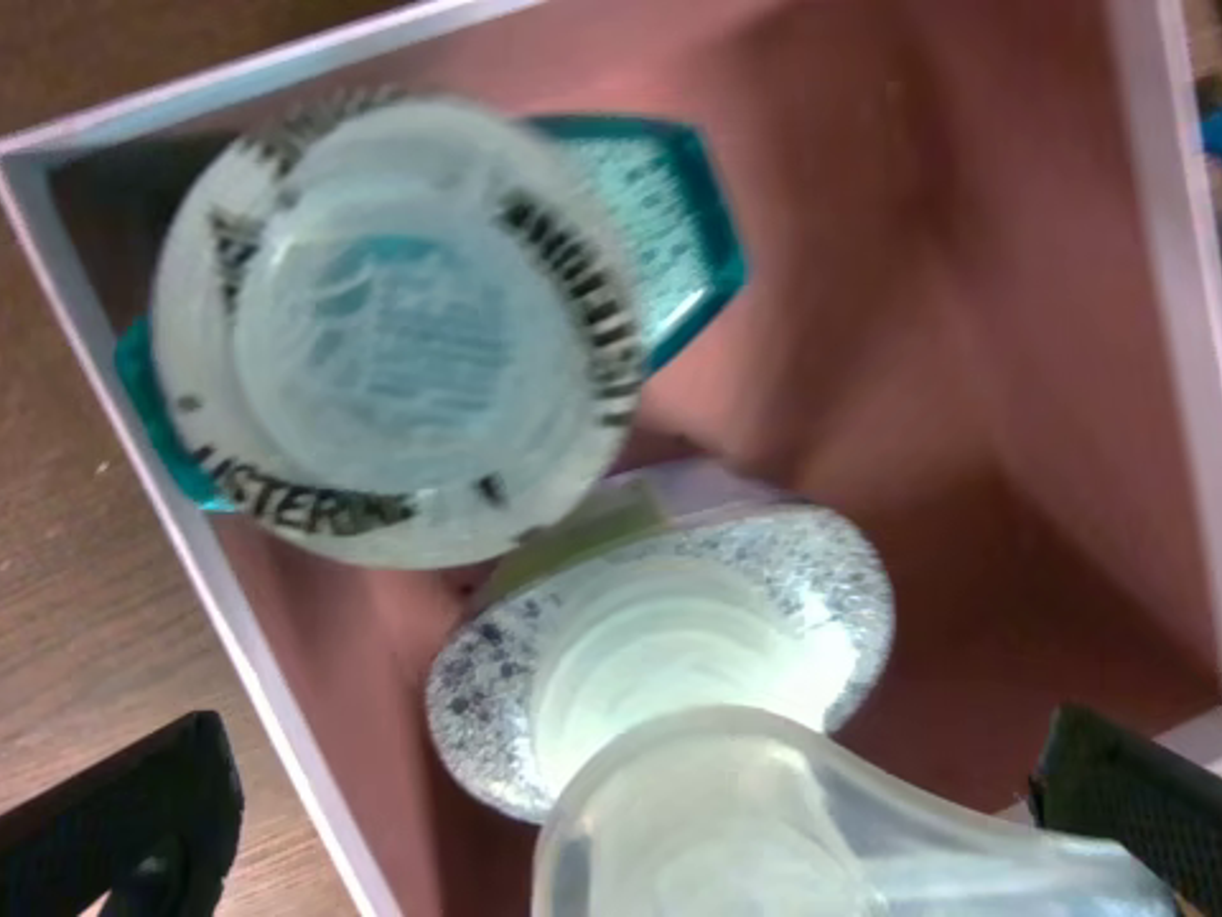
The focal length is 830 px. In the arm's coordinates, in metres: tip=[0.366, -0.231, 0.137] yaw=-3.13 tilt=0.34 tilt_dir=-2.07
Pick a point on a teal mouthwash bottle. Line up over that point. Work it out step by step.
Teal mouthwash bottle: at (400, 322)
Where the gripper would land: (593, 621)
Offset right in the image ≈ -0.020 m
Offset up in the image ≈ 0.048 m
Image right, in the arm's axes = (cos(yaw), sin(yaw)) = (cos(-3.13), sin(-3.13)) = (-1.000, -0.012)
Image up, in the arm's axes = (-sin(yaw), cos(yaw)) = (0.012, -1.000)
Move = offset right * image right + offset up * image up = -0.020 * (-1.000, -0.012) + 0.048 * (0.012, -1.000) = (0.021, -0.048) m
Target = tip + move = (0.366, -0.231) + (0.021, -0.048) = (0.387, -0.279) m
Distance to move = sqrt(0.021^2 + (-0.048)^2) = 0.052 m
Already lined up (within 0.02 m)? 0.052 >= 0.02, so no
